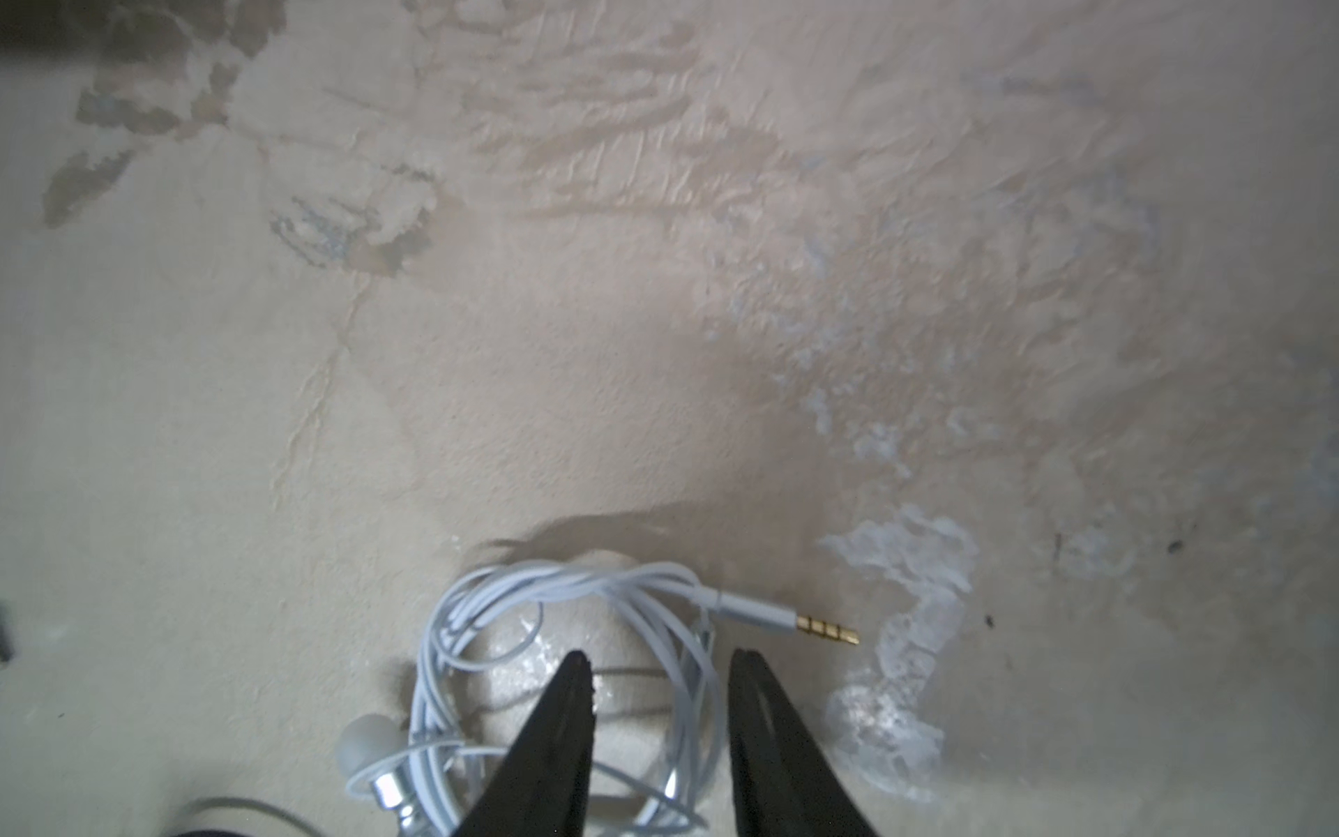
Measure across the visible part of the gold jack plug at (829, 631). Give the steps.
True span: about 1.4 cm
Edges: (796, 621), (858, 640)
Span in pixels = sqrt((858 - 796)^2 + (640 - 621)^2) = 65 px
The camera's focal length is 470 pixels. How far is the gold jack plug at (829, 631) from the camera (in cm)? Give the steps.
Distance = focal length * true span / span in pixels = 470 * 1.4 / 65 = 10.1 cm
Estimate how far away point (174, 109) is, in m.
0.128
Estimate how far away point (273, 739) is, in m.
0.128
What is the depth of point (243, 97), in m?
0.124
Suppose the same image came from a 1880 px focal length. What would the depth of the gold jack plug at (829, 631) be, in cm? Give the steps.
Distance = focal length * true span / span in pixels = 1880 * 1.4 / 65 = 40.5 cm
